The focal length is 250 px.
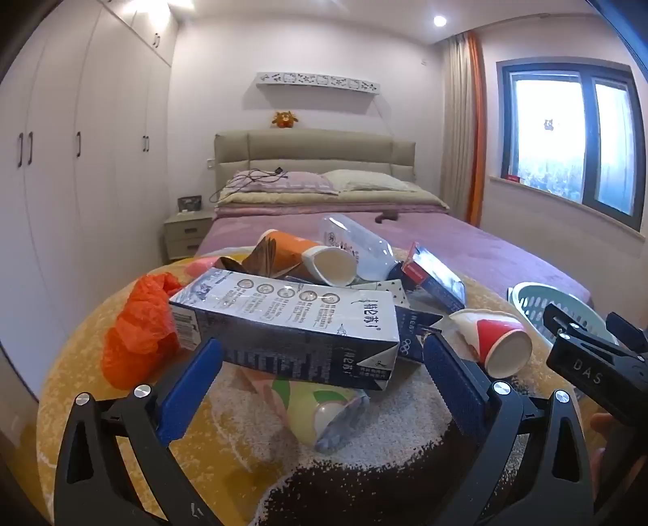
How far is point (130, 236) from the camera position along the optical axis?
1.261m

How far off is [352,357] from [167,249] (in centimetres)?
228.9

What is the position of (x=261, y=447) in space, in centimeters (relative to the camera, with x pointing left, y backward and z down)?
(4.2, -12.8, 11.7)

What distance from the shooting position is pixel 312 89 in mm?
1905

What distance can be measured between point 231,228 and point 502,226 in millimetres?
2237

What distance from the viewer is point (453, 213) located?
2.394 meters

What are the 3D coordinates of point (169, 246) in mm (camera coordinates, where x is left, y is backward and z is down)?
(1311, -1816, -188)

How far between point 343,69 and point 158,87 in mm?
1706

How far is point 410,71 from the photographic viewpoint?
1979mm

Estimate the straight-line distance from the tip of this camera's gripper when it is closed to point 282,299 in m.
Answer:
0.035

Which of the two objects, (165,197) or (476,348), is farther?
(165,197)

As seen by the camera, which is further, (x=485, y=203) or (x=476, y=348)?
(x=485, y=203)

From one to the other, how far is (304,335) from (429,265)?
0.699ft

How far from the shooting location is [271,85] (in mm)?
1801

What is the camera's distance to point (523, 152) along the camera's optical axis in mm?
1583

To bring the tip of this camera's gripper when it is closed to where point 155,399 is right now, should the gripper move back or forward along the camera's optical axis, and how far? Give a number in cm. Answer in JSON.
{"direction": "back", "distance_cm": 7.3}

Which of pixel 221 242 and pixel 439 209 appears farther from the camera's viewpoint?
pixel 439 209

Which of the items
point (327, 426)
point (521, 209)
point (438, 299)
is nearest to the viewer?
point (327, 426)

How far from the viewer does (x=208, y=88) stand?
1657 millimetres

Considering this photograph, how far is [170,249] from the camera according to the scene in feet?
5.991

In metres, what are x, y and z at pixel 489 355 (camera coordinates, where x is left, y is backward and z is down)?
(-0.148, -0.179, 0.078)

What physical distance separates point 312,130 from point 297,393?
2.265 meters

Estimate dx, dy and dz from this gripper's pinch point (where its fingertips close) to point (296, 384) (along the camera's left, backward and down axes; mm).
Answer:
(16, -5, 34)

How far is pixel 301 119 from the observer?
6.630 ft

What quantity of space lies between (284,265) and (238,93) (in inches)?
90.80

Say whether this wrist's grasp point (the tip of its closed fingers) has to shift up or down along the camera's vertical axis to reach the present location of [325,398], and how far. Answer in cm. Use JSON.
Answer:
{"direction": "down", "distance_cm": 3.8}

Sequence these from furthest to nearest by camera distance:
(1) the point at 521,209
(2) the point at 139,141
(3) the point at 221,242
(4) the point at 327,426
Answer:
(1) the point at 521,209
(2) the point at 139,141
(3) the point at 221,242
(4) the point at 327,426
